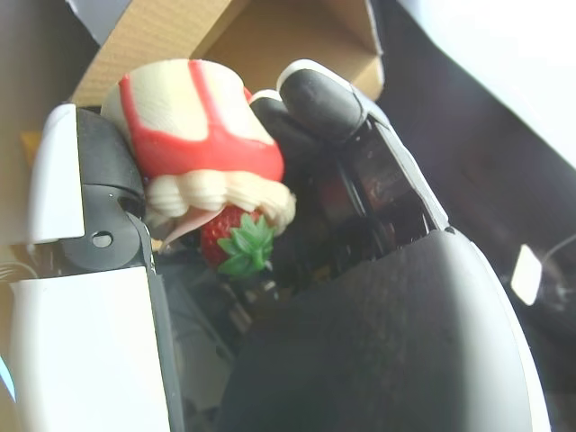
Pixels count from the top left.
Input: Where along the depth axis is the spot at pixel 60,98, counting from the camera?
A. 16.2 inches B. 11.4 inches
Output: B
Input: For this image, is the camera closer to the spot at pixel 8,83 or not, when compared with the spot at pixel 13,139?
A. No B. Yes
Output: B
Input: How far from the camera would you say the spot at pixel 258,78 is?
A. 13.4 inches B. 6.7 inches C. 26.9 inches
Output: A
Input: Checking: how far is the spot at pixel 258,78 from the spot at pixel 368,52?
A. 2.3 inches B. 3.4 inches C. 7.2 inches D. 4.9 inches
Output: D
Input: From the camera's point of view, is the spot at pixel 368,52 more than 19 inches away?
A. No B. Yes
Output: A
